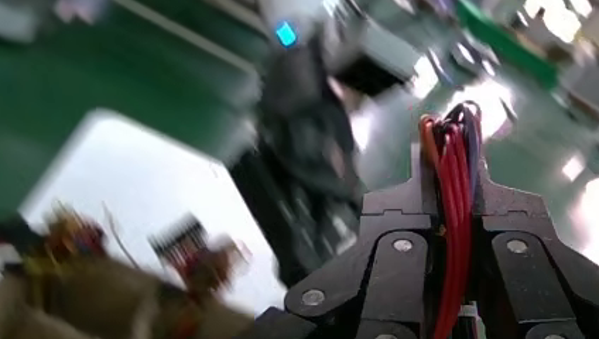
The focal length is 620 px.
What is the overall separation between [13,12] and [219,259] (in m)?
2.418

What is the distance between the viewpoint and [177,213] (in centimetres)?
110.2

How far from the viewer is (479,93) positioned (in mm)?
6117

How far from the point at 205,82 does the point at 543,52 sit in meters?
4.235

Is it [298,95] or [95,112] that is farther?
[95,112]

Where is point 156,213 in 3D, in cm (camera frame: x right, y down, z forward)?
(-23.1, 7.4, 107.7)

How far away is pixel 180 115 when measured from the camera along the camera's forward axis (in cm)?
294.9

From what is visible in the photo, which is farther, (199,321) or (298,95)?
(199,321)

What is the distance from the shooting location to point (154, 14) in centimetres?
358.8

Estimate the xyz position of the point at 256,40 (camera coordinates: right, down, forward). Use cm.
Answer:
(-26.0, -83.0, 405.6)

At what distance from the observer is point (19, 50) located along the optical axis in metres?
2.737

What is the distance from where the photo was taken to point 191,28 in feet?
12.079

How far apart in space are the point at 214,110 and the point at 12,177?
1.119 m

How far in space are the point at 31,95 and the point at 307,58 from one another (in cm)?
232.4

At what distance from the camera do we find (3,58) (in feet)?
8.679

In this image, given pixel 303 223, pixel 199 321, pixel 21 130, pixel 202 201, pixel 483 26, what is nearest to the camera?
pixel 303 223

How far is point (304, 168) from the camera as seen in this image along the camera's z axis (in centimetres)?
42.1

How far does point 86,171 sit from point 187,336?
550 mm

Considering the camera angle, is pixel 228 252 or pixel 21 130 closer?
pixel 228 252

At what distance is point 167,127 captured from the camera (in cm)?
282.0

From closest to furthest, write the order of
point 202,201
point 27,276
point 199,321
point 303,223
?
point 303,223
point 27,276
point 199,321
point 202,201

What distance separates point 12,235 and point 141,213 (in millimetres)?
510

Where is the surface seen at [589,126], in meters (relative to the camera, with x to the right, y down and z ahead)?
(3.738, -0.554, 7.461)
